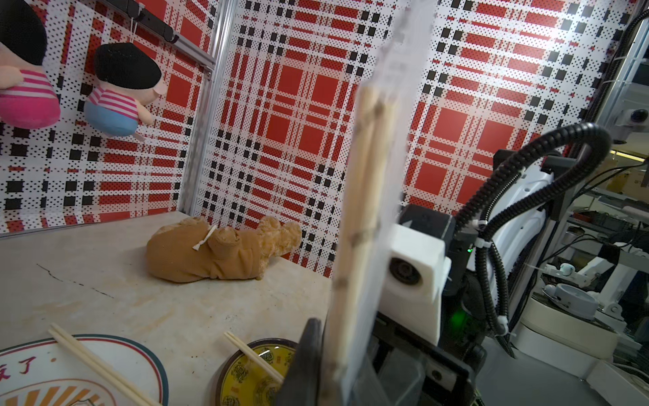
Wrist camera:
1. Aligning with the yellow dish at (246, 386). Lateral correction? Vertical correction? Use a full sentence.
For the TCP to aim directly at the yellow dish at (246, 386), the required in-plane correction is 10.4 cm left and 24.3 cm down.
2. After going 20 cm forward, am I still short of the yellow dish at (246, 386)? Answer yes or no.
No.
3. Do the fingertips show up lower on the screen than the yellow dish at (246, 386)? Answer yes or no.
No.
